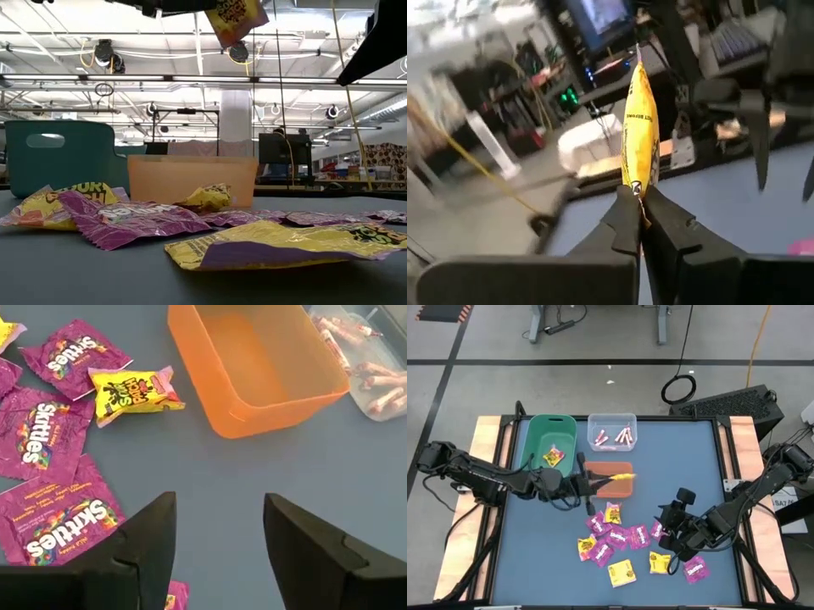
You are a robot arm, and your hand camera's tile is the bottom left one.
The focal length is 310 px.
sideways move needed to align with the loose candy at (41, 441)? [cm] From here, 13.2 cm to the left.
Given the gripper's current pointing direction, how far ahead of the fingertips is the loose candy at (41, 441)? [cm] The loose candy at (41, 441) is 13.3 cm ahead.
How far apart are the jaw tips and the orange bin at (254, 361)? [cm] I'd put it at 28.2 cm.
